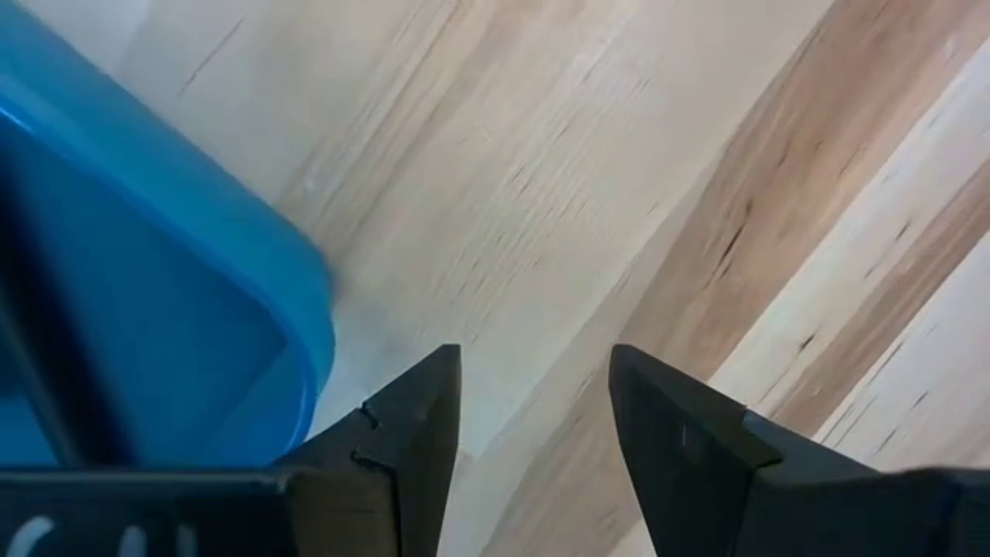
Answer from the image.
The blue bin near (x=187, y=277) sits 0.129 m from the camera.
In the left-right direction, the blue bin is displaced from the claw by 0.091 m left.
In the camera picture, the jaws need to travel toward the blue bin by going up.
